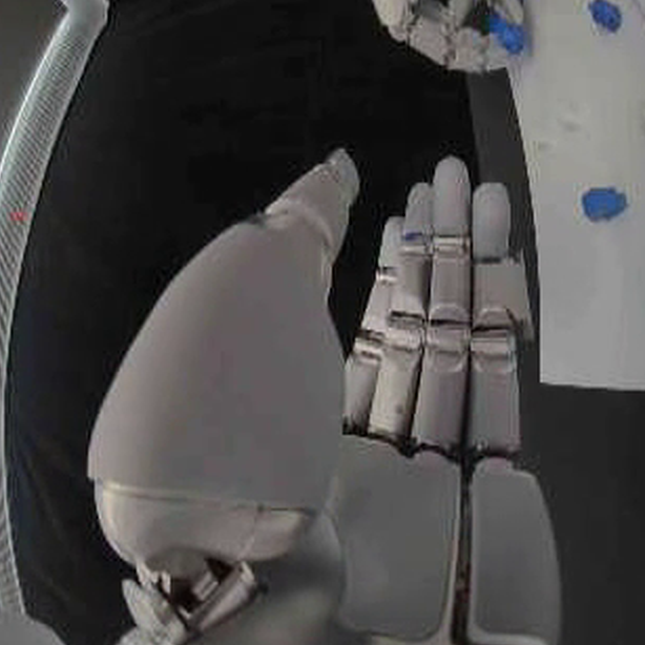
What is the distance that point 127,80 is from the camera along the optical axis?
0.857 m

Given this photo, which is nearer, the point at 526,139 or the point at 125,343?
the point at 526,139

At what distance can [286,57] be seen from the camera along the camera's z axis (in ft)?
2.444

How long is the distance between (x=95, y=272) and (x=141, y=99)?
1.870 feet

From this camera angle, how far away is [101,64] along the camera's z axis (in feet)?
3.000

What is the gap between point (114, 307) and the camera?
0.752 metres

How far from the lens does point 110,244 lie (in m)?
0.777

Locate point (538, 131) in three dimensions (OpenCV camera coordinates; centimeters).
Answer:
(18.4, -11.9, 17.5)

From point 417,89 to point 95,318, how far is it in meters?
1.147

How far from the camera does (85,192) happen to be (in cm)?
82.2

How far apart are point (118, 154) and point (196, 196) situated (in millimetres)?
444

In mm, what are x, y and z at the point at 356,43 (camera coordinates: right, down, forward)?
(115, -695, 710)

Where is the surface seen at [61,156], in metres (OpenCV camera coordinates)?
(-1.222, -0.571, 0.881)

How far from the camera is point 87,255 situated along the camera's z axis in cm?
78.9

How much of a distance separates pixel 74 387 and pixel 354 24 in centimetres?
137.6

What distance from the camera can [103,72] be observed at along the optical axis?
0.900 m

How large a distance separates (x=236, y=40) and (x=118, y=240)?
27.90 inches

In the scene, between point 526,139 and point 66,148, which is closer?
point 526,139

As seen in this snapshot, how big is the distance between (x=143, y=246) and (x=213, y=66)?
0.570 meters

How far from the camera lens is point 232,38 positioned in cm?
78.9
